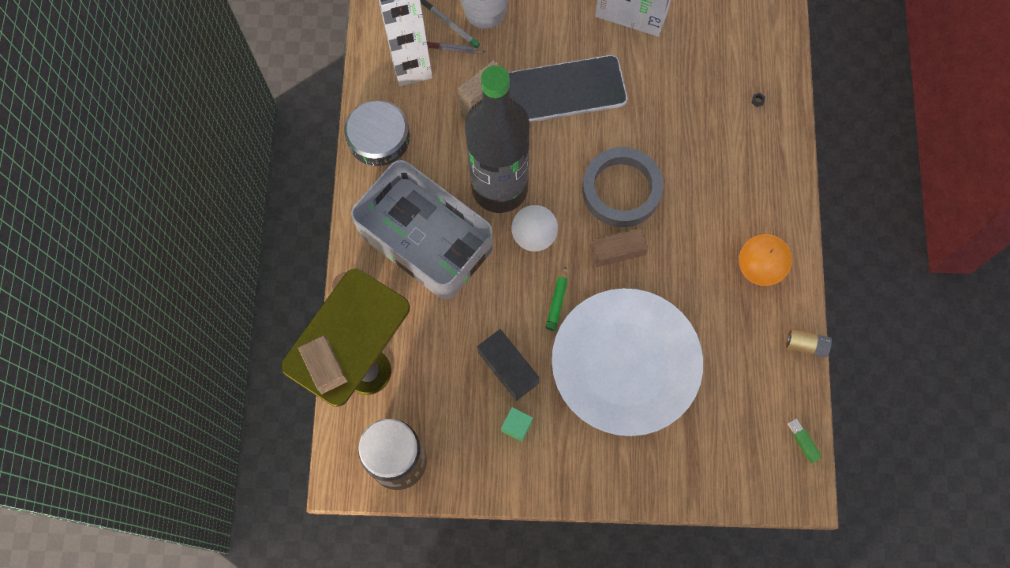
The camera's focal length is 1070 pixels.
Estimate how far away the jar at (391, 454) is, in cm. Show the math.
Real size ~ 6.8 cm
Endpoints: (371, 475), (414, 432)
Apparent size = sqrt((414 - 371)**2 + (475 - 432)**2) = 61 px
Distance = focal length * real size / apparent size = 1070 * 6.8 / 61 = 119.3 cm
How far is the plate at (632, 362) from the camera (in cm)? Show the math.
Real size ~ 18.7 cm
Endpoints: (551, 362), (702, 362)
Apparent size = 702 - 551 = 151 px
Distance = focal length * real size / apparent size = 1070 * 18.7 / 151 = 132.5 cm
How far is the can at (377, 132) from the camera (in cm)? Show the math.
Real size ~ 9.1 cm
Endpoints: (367, 101), (388, 164)
Apparent size = sqrt((388 - 367)**2 + (164 - 101)**2) = 66 px
Distance = focal length * real size / apparent size = 1070 * 9.1 / 66 = 147.5 cm
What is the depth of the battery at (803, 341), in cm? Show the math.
Real size ~ 5.3 cm
Endpoints: (788, 338), (830, 348)
Apparent size = sqrt((830 - 788)**2 + (348 - 338)**2) = 43 px
Distance = focal length * real size / apparent size = 1070 * 5.3 / 43 = 131.9 cm
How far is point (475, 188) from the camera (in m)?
1.38
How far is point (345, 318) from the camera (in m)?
1.18
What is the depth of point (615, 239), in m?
1.37
